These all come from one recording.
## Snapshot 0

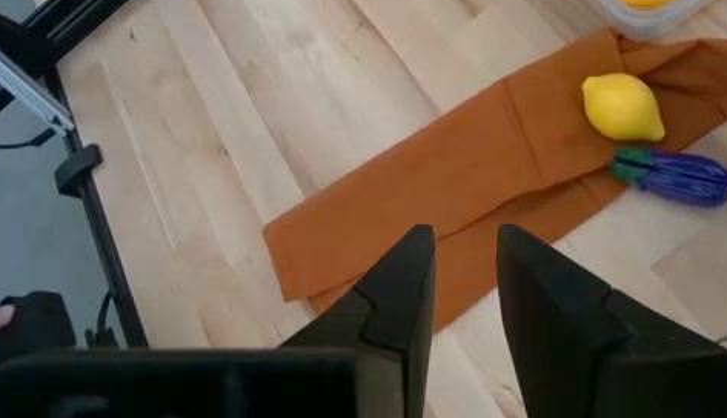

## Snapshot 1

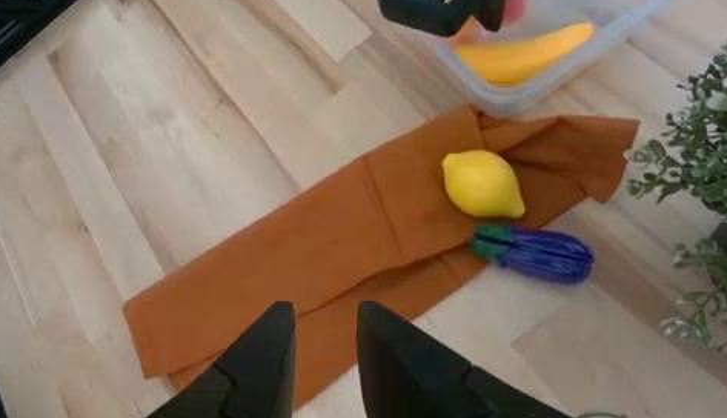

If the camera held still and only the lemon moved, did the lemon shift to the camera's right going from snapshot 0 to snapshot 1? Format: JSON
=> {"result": "no"}
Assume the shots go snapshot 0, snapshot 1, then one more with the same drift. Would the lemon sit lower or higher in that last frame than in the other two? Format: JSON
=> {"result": "lower"}
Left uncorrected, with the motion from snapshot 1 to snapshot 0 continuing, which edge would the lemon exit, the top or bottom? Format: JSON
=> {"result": "top"}
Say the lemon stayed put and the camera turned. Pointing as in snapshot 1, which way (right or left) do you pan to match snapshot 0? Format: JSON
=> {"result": "left"}
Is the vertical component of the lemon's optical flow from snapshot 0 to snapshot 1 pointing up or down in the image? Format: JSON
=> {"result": "down"}
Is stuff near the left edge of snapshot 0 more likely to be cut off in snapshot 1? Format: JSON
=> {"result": "yes"}
